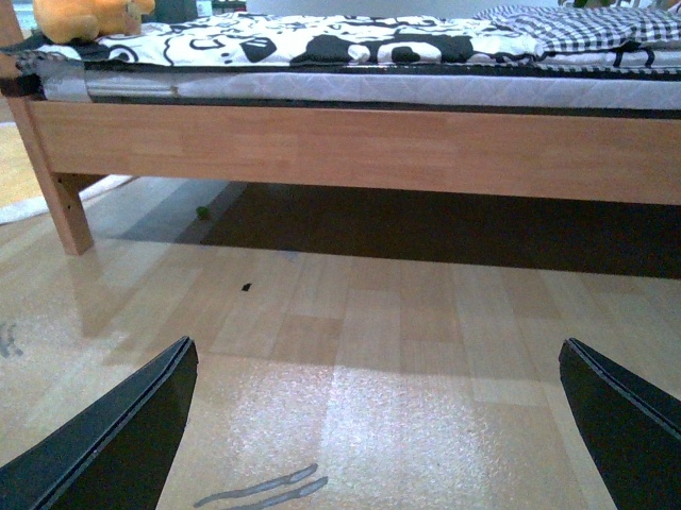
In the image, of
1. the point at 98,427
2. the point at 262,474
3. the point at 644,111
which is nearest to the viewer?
the point at 98,427

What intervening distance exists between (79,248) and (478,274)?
1.065 metres

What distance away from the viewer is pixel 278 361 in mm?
815

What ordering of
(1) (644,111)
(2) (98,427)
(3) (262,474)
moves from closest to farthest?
(2) (98,427)
(3) (262,474)
(1) (644,111)

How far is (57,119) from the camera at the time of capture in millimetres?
972

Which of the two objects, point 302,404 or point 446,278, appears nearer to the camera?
point 302,404

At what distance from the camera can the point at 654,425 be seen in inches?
2.91

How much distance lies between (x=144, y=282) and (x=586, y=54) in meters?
1.093

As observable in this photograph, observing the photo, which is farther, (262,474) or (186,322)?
(186,322)

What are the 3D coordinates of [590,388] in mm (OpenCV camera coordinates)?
(53, 28, 90)

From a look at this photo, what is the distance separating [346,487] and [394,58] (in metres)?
0.777

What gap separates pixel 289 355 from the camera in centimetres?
83.8

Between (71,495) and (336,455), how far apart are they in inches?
25.37

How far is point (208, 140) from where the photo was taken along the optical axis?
3.120 feet

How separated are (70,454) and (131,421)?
1.1cm

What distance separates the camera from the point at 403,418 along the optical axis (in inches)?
28.00

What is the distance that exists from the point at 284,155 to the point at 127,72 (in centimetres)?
39.1

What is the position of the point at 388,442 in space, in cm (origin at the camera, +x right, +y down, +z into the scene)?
(7.7, 29.1, 67.0)

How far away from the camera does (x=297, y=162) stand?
3.118 feet

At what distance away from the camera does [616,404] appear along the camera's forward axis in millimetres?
82

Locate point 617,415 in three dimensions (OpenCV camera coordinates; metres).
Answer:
(0.054, 0.031, 0.083)

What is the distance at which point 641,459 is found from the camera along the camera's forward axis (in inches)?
3.04
